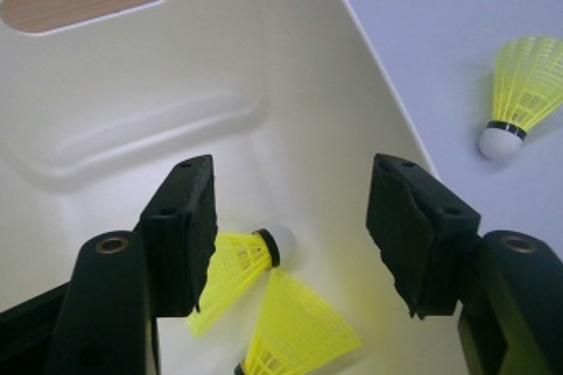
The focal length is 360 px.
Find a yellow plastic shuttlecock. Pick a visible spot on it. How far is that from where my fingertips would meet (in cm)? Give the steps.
Where the fingertips would meet: pixel (300, 203), depth ≈ 11.2 cm
Yellow plastic shuttlecock: pixel (545, 68), depth ≈ 24.1 cm
Ahead = object depth - fingertip depth = 24.1 - 11.2 = 12.9 cm
Right of the fingertips ≈ 17.9 cm
Down from the fingertips ≈ -9.0 cm
Straight-line distance = √(ahead² + right² + down²) = √(12.9² + 17.9² + (-9.0)²) = 23.8 cm
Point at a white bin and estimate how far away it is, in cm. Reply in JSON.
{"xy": [66, 114], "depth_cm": 23.6}
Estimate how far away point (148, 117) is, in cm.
26.0
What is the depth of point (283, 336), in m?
0.205
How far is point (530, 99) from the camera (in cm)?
24.8
